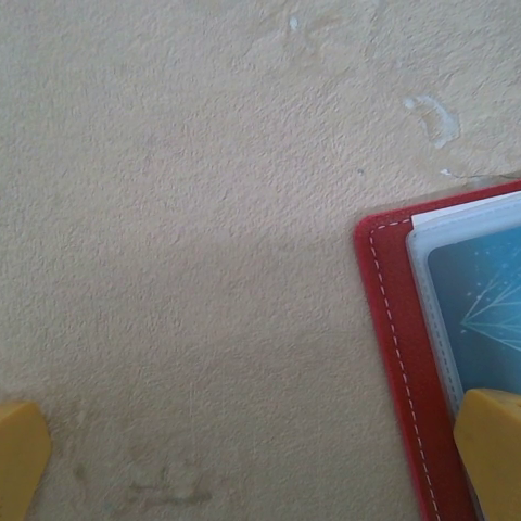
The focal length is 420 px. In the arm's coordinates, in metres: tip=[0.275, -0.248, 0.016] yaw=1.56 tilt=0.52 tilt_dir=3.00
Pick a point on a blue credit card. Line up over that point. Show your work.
Blue credit card: at (512, 288)
Spot straight below the gripper: (244, 407)
Error right in the picture ≈ 0.058 m
Error up in the picture ≈ 0.028 m
Picture right, in the arm's axes = (cos(yaw), sin(yaw)) = (cos(1.56), sin(1.56)) = (0.011, 1.000)
Picture up, in the arm's axes = (-sin(yaw), cos(yaw)) = (-1.000, 0.011)
Move = error right * picture right + error up * picture up = 0.058 * (0.011, 1.000) + 0.028 * (-1.000, 0.011) = (-0.027, 0.058) m
Goal = tip + move = (0.275, -0.248) + (-0.027, 0.058) = (0.248, -0.190) m
Distance to move = sqrt((-0.027)^2 + 0.058^2) = 0.064 m
Already lined up (within 0.02 m)? 0.064 >= 0.02, so no
